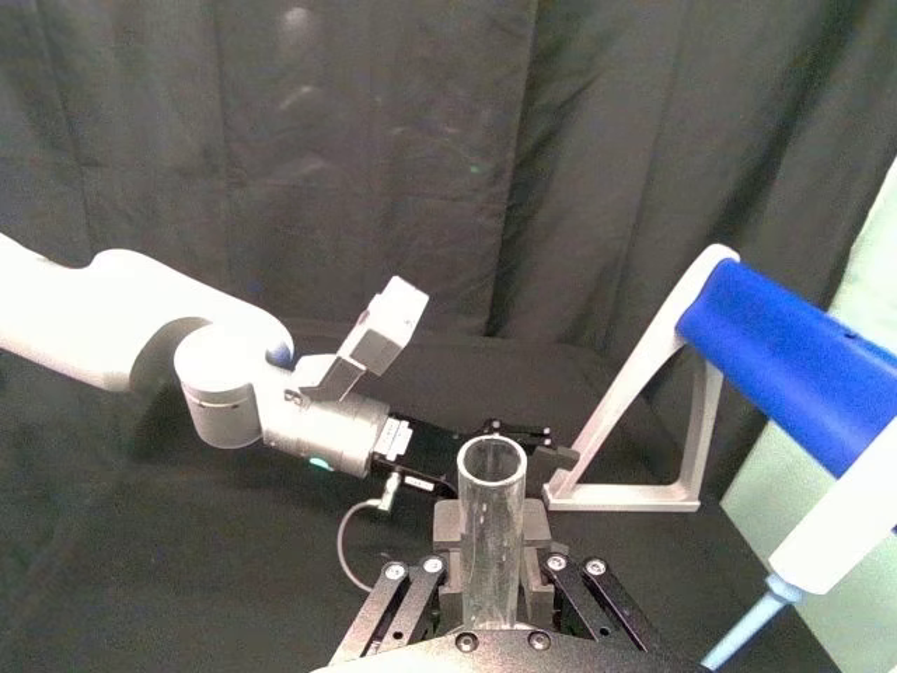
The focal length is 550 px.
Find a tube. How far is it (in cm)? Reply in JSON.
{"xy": [491, 459], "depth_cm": 15.5}
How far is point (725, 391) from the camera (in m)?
0.893
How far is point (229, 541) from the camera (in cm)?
44.8
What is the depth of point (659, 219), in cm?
77.7
